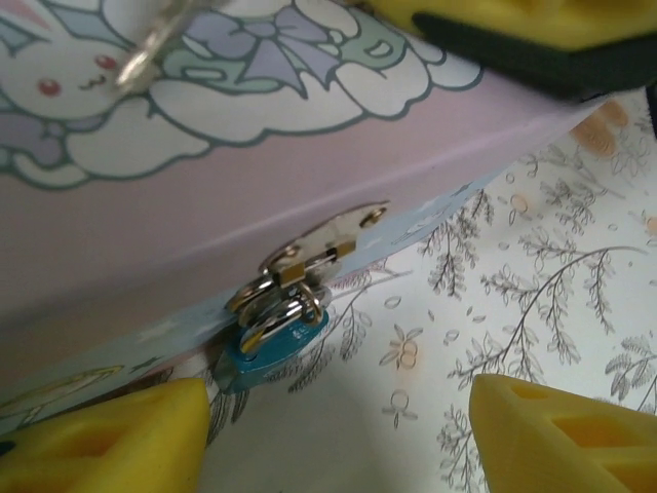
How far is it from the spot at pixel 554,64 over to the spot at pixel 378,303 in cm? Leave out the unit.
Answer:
8.5
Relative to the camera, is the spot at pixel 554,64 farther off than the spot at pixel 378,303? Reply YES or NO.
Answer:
NO.
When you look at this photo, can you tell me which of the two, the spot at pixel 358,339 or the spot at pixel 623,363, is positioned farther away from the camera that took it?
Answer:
spot at pixel 623,363
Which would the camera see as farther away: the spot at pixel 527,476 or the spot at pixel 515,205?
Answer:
spot at pixel 515,205
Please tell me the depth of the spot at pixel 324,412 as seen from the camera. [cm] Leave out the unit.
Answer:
10.9
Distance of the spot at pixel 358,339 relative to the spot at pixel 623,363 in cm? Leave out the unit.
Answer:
11.5
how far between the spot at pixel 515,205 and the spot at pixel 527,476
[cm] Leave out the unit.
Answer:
13.2
